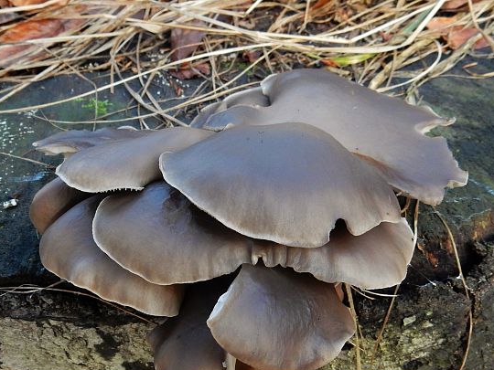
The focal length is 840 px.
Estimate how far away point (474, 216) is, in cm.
35.4
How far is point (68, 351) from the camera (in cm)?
36.3
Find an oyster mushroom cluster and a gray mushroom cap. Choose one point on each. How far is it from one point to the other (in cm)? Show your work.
Oyster mushroom cluster: at (246, 223), depth ~ 28.4 cm
Gray mushroom cap: at (220, 250), depth ~ 29.3 cm
Gap in the image plane ~ 1.3 cm
Depth gap = 29.3 - 28.4 = 0.9 cm
Straight-line distance = sqrt(gap in the image plane**2 + depth gap**2) = sqrt(1.3**2 + 0.9**2) = 1.6 cm
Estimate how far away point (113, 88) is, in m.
0.44
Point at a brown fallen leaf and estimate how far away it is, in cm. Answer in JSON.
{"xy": [28, 35], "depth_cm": 47.5}
